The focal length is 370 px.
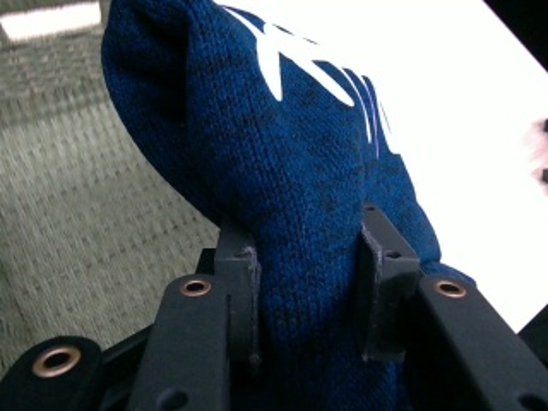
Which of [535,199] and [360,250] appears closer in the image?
[360,250]

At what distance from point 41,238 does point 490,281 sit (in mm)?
479

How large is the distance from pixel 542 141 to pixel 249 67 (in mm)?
621

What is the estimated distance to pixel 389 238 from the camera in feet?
0.275

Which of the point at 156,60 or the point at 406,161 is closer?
the point at 156,60

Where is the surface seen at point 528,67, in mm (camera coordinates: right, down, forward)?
(418, -227, 614)

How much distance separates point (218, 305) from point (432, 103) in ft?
1.763

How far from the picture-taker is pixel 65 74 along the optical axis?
0.375m

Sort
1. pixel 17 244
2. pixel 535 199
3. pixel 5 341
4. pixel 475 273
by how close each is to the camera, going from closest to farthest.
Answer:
1. pixel 5 341
2. pixel 17 244
3. pixel 475 273
4. pixel 535 199

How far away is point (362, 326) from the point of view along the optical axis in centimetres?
8.3

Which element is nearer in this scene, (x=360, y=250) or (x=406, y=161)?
(x=360, y=250)

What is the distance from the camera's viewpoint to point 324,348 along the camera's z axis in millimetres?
84

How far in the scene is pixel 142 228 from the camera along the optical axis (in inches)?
13.90

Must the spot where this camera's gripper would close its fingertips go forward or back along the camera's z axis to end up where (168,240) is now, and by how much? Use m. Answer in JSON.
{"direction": "forward", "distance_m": 0.241}

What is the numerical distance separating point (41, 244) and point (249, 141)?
31.9 cm

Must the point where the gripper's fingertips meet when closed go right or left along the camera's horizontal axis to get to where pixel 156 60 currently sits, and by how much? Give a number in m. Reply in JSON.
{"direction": "left", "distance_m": 0.036}

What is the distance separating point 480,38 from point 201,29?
676 millimetres

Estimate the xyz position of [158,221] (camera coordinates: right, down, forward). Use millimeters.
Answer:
(-112, 16, 359)

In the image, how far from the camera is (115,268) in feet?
1.094

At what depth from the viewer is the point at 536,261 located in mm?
467

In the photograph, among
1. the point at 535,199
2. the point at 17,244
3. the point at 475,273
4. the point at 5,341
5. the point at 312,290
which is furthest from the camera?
the point at 535,199

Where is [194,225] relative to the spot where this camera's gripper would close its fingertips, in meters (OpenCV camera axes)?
(-0.086, 0.012, 0.254)

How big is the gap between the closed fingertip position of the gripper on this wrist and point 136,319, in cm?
26.1

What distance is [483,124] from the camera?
0.536 m

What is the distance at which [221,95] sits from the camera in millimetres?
82

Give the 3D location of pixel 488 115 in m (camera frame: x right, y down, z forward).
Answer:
(0.314, -0.131, 0.546)

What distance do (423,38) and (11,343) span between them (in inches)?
24.88
